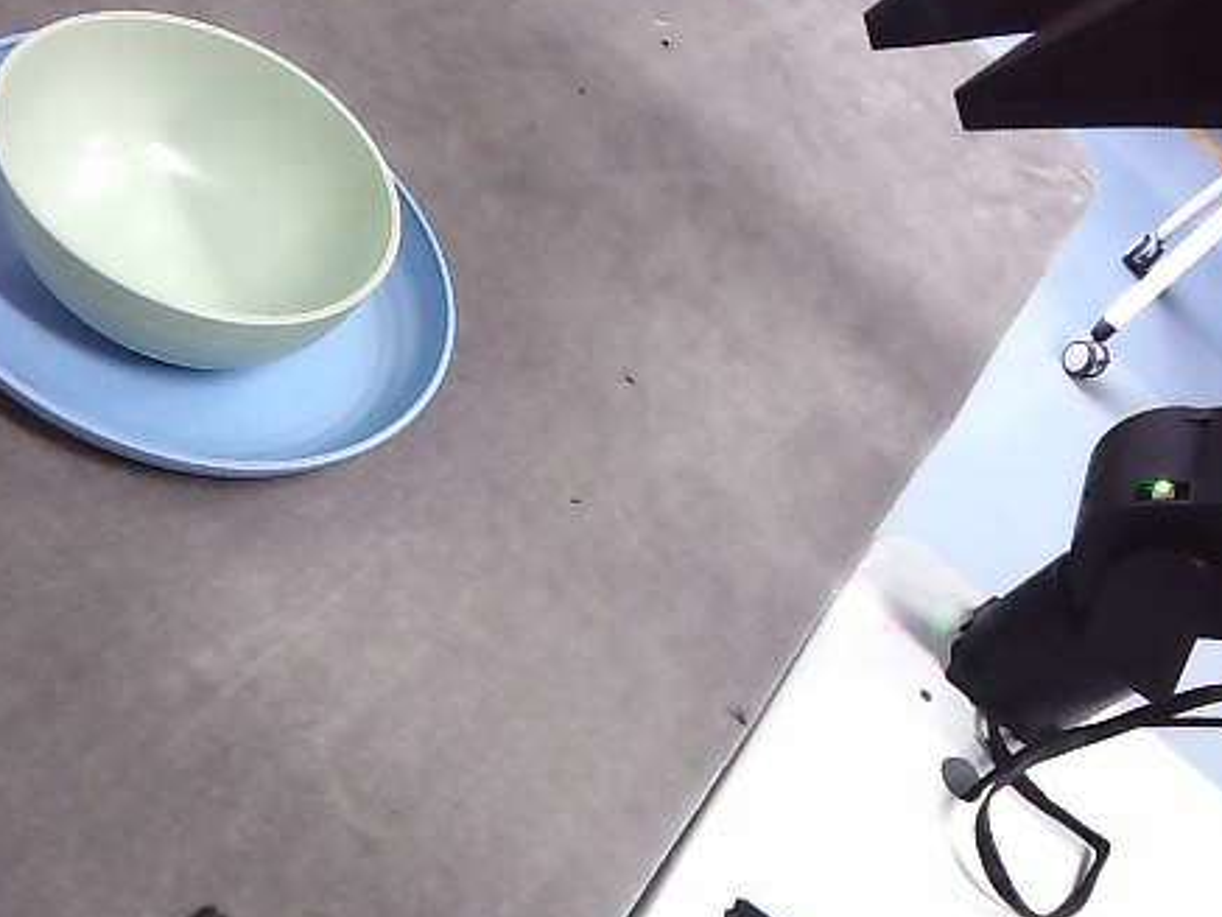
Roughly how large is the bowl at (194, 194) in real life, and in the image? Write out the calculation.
Actual size ≈ 13.5 cm
Edge pixels: (34, 34), (328, 328)
Size in the image = √((328 - 34)² + (328 - 34)²) = 416 px
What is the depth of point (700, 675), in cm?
48.8
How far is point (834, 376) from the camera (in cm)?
62.1
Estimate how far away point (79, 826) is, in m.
0.359
